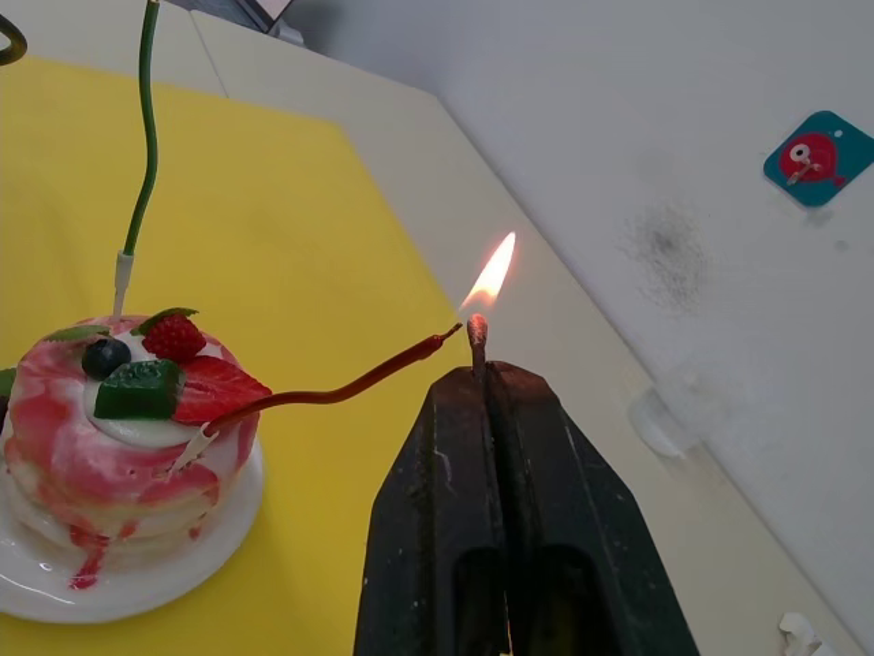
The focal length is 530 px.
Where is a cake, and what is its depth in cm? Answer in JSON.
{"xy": [111, 397], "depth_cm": 16.6}
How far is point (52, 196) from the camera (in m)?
0.31
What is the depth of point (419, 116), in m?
0.77
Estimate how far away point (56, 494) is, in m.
0.17
